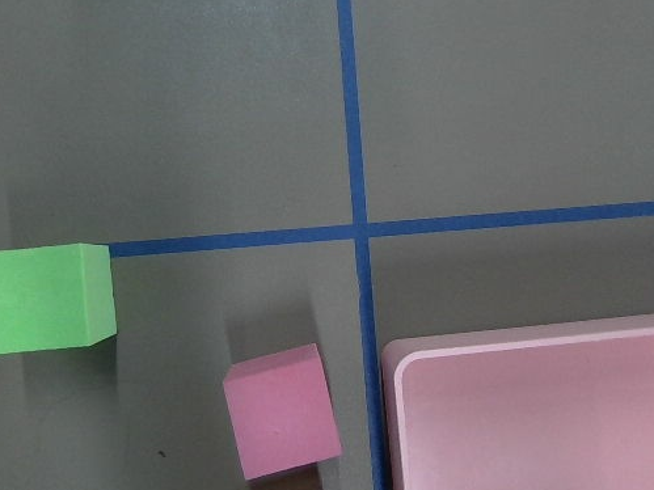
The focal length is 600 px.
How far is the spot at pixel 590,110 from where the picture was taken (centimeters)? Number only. 43.2
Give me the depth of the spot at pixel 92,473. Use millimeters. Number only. 408
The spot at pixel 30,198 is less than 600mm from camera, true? Yes
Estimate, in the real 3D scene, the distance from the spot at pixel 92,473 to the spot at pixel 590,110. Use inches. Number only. 16.8
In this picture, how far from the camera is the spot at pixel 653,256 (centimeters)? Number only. 43.6
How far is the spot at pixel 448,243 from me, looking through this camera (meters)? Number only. 0.425
